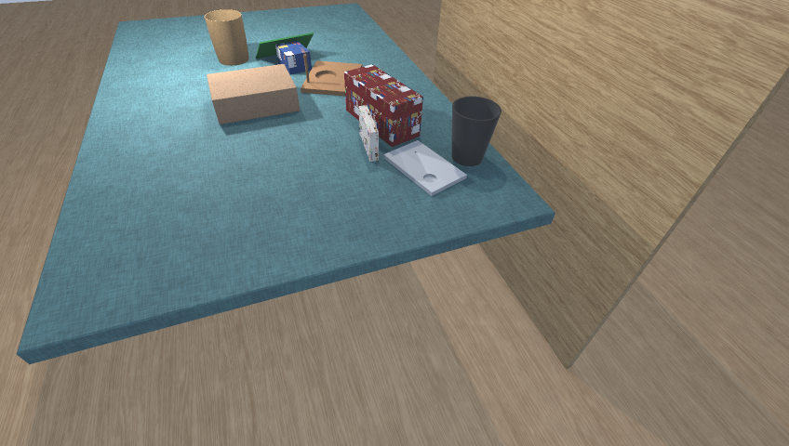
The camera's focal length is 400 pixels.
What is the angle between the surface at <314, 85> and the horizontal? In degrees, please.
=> 2
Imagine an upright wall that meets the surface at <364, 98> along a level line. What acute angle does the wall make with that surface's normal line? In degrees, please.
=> 90
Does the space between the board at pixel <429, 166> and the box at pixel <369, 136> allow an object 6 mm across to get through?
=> Yes
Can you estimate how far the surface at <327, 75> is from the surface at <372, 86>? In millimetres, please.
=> 277
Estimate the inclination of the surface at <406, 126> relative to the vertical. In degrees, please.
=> 0
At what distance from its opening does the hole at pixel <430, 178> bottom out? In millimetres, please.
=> 5
